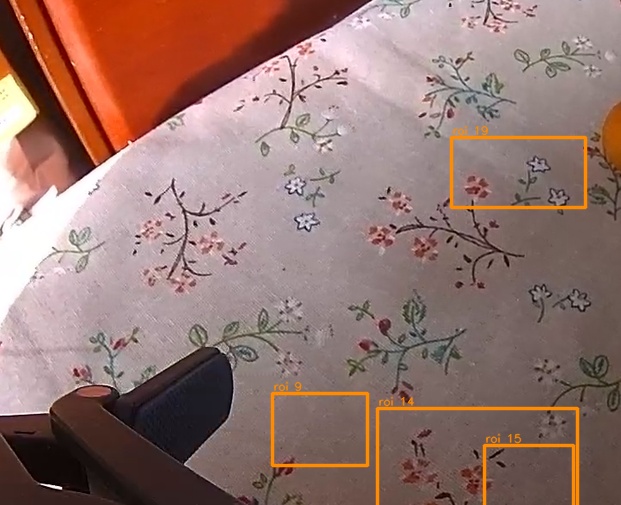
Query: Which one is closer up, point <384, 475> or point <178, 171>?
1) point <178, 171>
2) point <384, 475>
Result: 2
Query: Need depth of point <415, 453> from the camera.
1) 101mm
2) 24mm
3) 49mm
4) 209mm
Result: 4
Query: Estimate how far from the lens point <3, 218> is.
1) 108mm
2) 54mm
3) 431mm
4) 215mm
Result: 3
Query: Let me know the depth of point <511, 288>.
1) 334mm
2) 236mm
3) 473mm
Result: 2
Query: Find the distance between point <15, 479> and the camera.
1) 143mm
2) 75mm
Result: 2
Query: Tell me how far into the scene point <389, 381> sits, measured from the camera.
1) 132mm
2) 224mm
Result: 2
